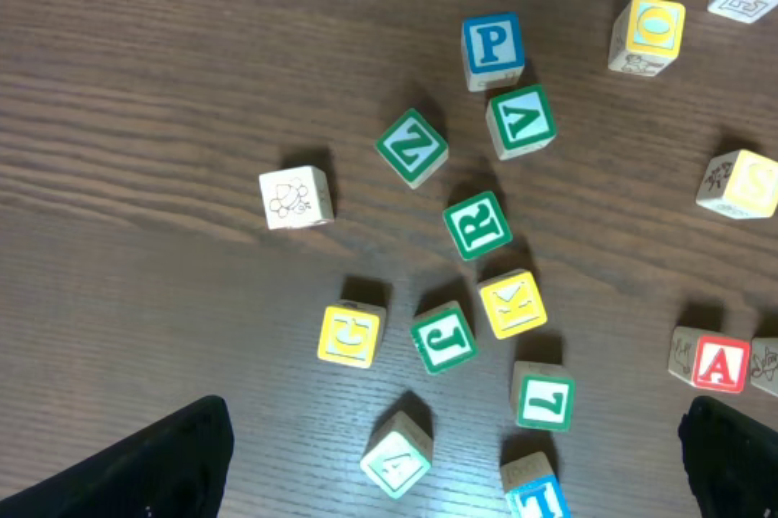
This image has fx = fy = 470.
If the photo were rotated 90 degrees clockwise, which would be further right: the green-framed cube near (412,148) or the yellow cube near (509,292)? Answer: the green-framed cube
If the hand sits mid-frame, which side of it, right or left, has less room to spare because of the yellow cube near (509,292)? Answer: right
